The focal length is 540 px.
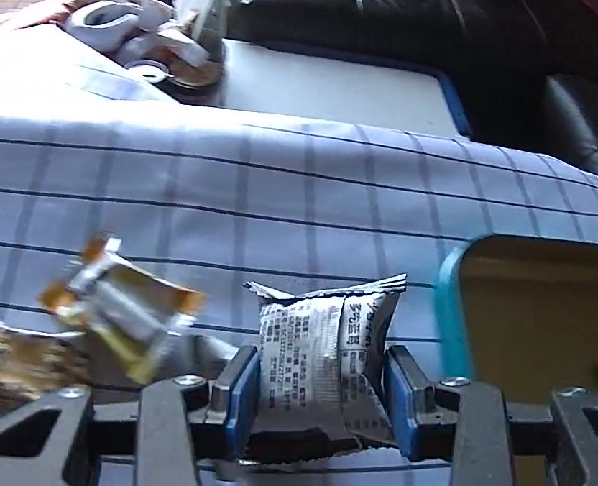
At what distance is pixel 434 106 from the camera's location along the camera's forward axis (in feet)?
3.212

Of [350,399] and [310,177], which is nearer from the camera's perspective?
[350,399]

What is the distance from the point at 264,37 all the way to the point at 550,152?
64.3 centimetres

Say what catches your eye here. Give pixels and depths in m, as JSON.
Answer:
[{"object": "checked cloth", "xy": [29, 202], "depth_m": 0.278}, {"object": "silver snack packet", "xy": [327, 356], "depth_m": 0.132}, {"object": "teal-rimmed tray", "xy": [532, 303], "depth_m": 0.308}]

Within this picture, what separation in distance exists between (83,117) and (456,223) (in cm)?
24.7

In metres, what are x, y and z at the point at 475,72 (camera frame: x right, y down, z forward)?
(0.382, -0.370, 1.085)

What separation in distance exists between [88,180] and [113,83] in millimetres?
237

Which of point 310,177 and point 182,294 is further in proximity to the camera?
point 310,177

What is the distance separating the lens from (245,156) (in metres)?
0.321

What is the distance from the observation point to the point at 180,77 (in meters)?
0.675

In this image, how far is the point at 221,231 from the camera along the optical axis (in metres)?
0.294

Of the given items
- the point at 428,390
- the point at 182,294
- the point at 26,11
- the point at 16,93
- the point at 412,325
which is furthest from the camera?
the point at 26,11

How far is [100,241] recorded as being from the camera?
0.269m

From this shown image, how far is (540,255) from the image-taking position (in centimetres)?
30.9

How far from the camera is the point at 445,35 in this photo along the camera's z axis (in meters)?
1.054

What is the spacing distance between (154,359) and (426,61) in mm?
999

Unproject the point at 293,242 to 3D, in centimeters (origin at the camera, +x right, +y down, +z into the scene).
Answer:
(-0.3, 0.0, 30.1)

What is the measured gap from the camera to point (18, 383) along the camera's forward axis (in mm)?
208
